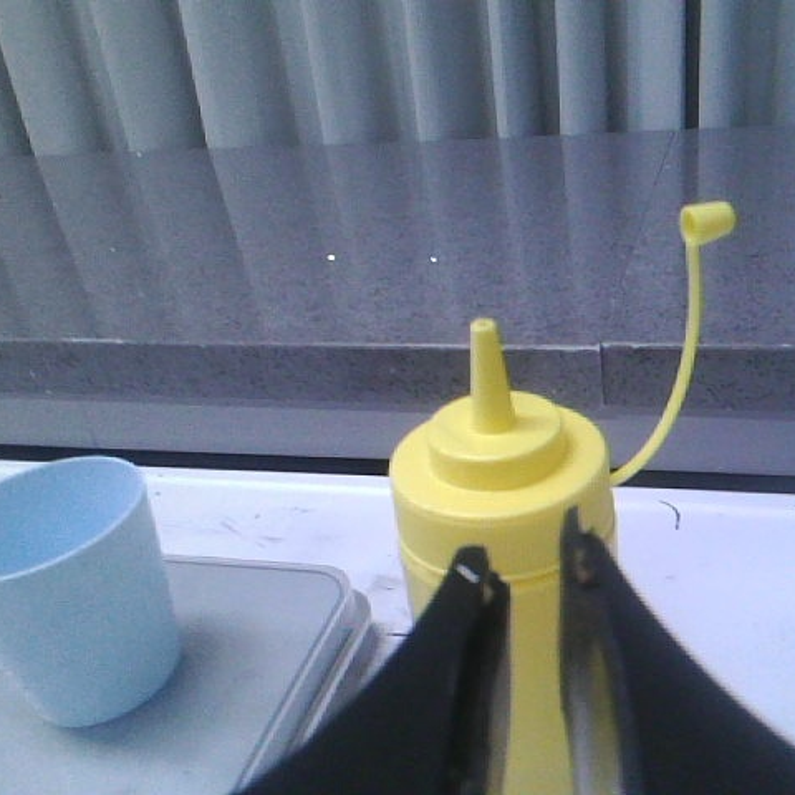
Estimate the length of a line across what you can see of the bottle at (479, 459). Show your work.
True size ≈ 6.3 cm
Endpoints: (404, 437), (611, 497)
Apparent size = √((611 - 404)² + (497 - 437)²) = 216 px
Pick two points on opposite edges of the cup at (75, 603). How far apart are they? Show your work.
True size ≈ 10.2 cm
Endpoints: (46, 465), (101, 721)
Apparent size = √((101 - 46)² + (721 - 465)²) = 262 px
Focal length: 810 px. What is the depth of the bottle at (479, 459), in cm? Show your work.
Distance = focal length · true size / apparent size = 810 · 6.3 / 216 = 23.6 cm
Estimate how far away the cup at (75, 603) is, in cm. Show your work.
Distance = focal length · true size / apparent size = 810 · 10.2 / 262 = 31.5 cm
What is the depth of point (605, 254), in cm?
59.1
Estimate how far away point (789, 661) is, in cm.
36.1
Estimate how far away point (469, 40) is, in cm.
103.6
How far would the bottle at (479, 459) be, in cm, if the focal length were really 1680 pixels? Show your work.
Distance = focal length · true size / apparent size = 1680 · 6.3 / 216 = 49.0 cm
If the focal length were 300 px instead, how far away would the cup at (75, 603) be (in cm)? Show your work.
Distance = focal length · true size / apparent size = 300 · 10.2 / 262 = 11.7 cm
